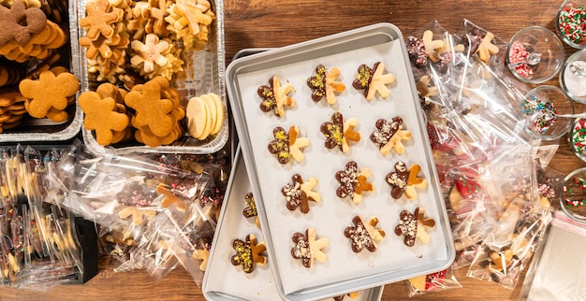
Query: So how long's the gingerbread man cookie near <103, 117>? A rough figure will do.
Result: 4 in
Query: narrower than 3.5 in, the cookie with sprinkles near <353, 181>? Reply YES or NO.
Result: YES
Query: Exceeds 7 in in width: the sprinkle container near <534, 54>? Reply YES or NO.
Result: NO
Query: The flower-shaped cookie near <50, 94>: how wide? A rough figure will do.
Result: 4 in
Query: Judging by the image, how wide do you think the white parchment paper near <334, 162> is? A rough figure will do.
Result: 12 in
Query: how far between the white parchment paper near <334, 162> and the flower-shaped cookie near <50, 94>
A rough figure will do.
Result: 20 in
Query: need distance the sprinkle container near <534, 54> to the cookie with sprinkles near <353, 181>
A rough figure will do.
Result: 18 in
